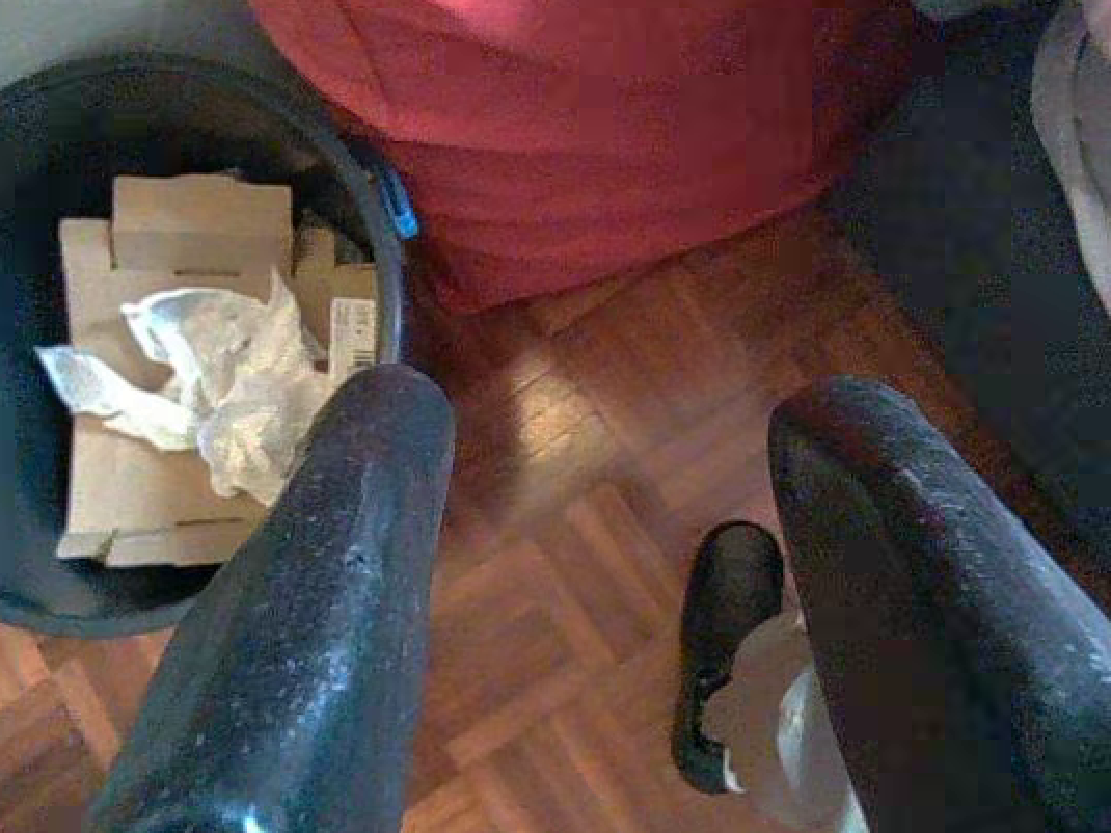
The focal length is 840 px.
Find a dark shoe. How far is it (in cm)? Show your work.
Location: (725, 615)
Edge pixels: (691, 786), (750, 522)
Apparent size = √((750 - 691)² + (786 - 522)²) = 271 px
Physical size ≈ 20.0 cm
Depth = focal length × physical size / apparent size = 840 × 20.0 / 271 = 62.0 cm
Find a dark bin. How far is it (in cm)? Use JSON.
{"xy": [9, 374], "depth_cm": 51.9}
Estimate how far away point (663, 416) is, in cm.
66.9
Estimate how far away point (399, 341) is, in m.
0.411
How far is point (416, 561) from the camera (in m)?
0.074
